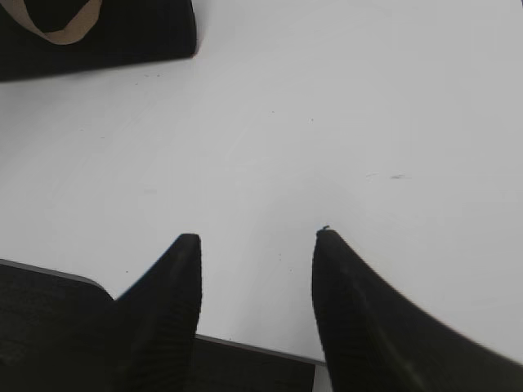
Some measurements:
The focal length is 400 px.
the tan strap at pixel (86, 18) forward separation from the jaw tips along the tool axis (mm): 346
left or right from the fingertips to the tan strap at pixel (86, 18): left
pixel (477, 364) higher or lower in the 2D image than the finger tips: lower
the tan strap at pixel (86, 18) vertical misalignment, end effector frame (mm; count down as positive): -54
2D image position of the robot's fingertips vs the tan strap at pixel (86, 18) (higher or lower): lower
